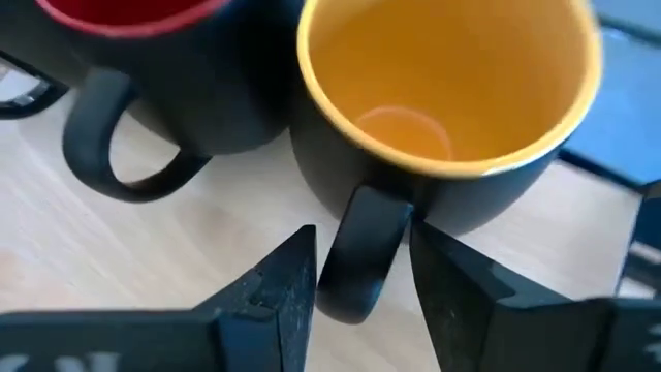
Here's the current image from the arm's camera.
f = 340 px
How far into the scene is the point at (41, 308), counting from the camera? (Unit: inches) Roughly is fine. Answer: Approximately 8 in.
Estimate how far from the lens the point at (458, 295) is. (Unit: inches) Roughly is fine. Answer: I'd estimate 3 in.
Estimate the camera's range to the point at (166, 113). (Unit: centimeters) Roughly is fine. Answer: Looks like 13 cm.
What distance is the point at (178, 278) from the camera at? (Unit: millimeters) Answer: About 196 mm from the camera.
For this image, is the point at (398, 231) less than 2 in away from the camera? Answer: no
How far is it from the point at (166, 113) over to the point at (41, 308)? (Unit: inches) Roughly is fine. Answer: Best guess: 6 in.
